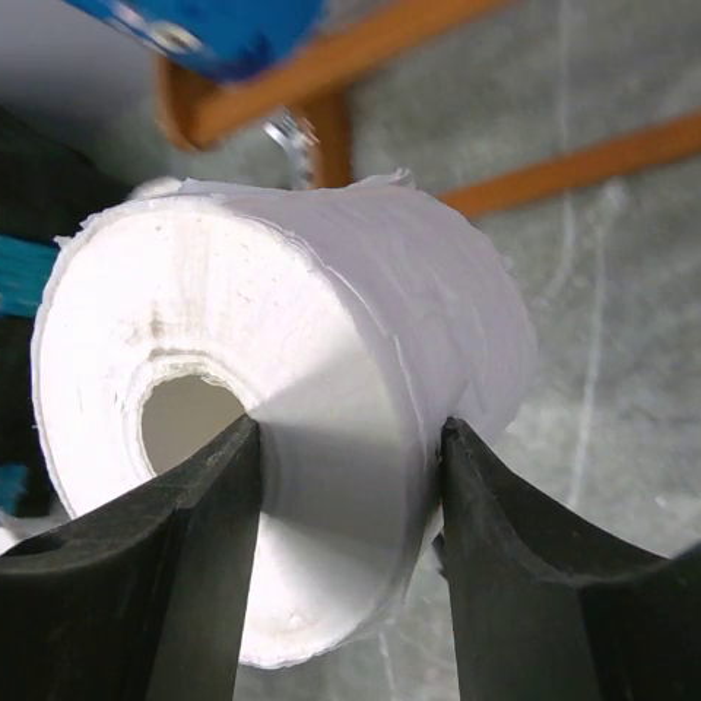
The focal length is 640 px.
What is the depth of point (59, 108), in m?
0.63
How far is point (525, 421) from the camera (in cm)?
40.5
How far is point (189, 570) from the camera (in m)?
0.09
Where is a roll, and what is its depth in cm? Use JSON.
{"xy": [316, 307], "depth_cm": 12.2}
